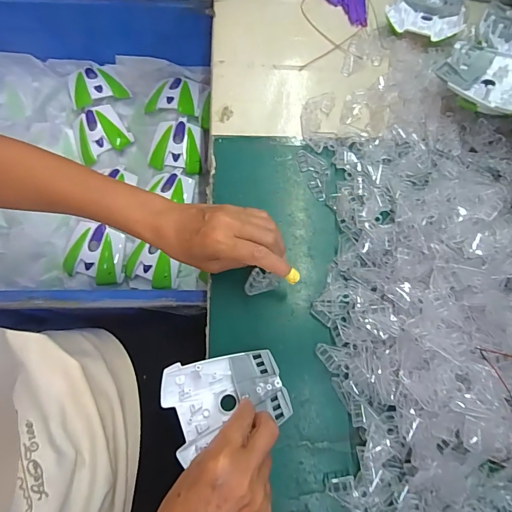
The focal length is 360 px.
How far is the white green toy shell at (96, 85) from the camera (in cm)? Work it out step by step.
Edge pixels: (73, 104), (129, 91)
Actual size ≈ 10.4 cm
Size in pixels = √((129 - 73)² + (104 - 91)²) = 57 px
Depth = focal length · actual size / size in pixels = 360 · 10.4 / 57 = 65.7 cm
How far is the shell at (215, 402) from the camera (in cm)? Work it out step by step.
Edge pixels: (161, 407), (276, 364)
Actual size ≈ 11.7 cm
Size in pixels = √((276 - 161)² + (407 - 364)²) = 123 px
Depth = focal length · actual size / size in pixels = 360 · 11.7 / 123 = 34.2 cm
